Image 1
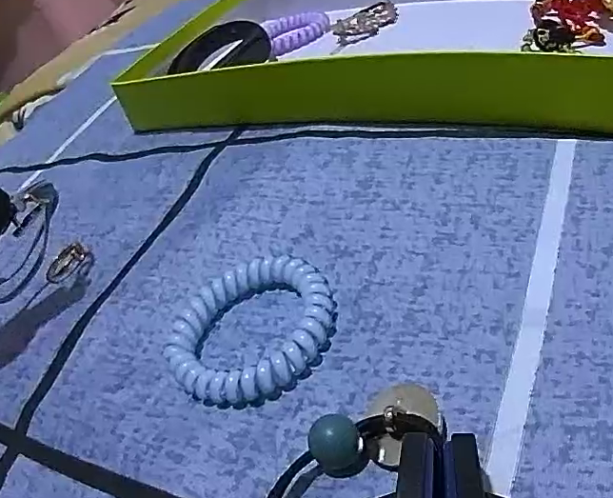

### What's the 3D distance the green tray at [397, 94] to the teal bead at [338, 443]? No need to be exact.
It comes to 15 cm.

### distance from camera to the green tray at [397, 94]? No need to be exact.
Estimated at 23 cm.

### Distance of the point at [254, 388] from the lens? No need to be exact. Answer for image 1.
Roughly 16 cm.

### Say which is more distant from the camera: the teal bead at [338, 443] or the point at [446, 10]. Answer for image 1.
The point at [446, 10] is more distant.

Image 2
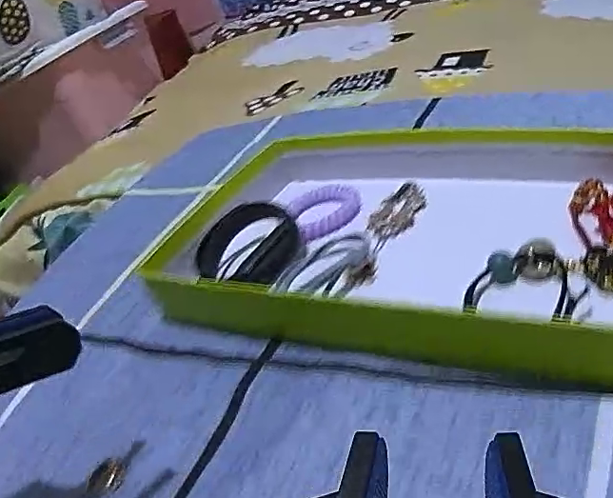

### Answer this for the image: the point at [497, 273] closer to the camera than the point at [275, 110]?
Yes

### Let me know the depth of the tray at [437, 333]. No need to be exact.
22 cm or so.

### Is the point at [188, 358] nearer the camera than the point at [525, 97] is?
Yes

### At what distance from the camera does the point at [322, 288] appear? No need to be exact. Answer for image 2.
I'd say 29 cm.

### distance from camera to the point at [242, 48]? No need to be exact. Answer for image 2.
The point at [242, 48] sits about 120 cm away.

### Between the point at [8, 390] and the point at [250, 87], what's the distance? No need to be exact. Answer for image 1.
Around 17 cm.

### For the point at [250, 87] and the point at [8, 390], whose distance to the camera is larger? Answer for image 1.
The point at [250, 87], it's more distant.

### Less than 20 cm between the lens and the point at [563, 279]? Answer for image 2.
No

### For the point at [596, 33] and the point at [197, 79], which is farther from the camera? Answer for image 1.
I think the point at [197, 79].

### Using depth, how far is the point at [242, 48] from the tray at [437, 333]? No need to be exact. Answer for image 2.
Just about 110 cm.

